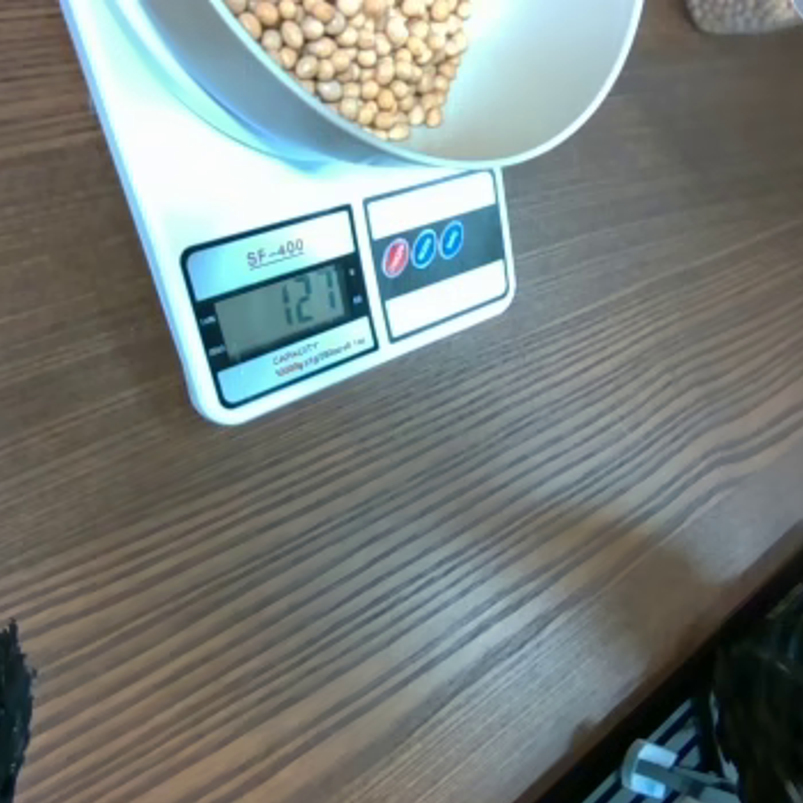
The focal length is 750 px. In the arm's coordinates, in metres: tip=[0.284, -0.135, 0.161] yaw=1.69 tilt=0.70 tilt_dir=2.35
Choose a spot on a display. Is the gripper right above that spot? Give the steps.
Display: pixel (269, 313)
Going straight down, the gripper lands at: (90, 492)
Gap right in the image ≈ 0.056 m
Gap up in the image ≈ 0.060 m
Image right, in the arm's axes = (cos(yaw), sin(yaw)) = (cos(1.69), sin(1.69)) = (-0.119, 0.993)
Image up, in the arm's axes = (-sin(yaw), cos(yaw)) = (-0.993, -0.119)
Move = gap right × image right + gap up × image up = 0.056 × (-0.119, 0.993) + 0.060 × (-0.993, -0.119) = (-0.066, 0.048) m
New position = tip + move = (0.284, -0.135) + (-0.066, 0.048) = (0.218, -0.087) m
Length of the move = √((-0.066)² + 0.048²) = 0.082 m
Lined up (within 0.02 m)? 0.082 ≥ 0.02, so no
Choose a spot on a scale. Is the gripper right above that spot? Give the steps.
Scale: pixel (331, 262)
Going straight down, the gripper lands at: (90, 492)
Gap right in the image ≈ 0.079 m
Gap up in the image ≈ 0.079 m
Image right, in the arm's axes = (cos(yaw), sin(yaw)) = (cos(1.69), sin(1.69)) = (-0.119, 0.993)
Image up, in the arm's axes = (-sin(yaw), cos(yaw)) = (-0.993, -0.119)
Move = gap right × image right + gap up × image up = 0.079 × (-0.119, 0.993) + 0.079 × (-0.993, -0.119) = (-0.088, 0.069) m
New position = tip + move = (0.284, -0.135) + (-0.088, 0.069) = (0.196, -0.066) m
Length of the move = √((-0.088)² + 0.069²) = 0.112 m
Lined up (within 0.02 m)? 0.112 ≥ 0.02, so no
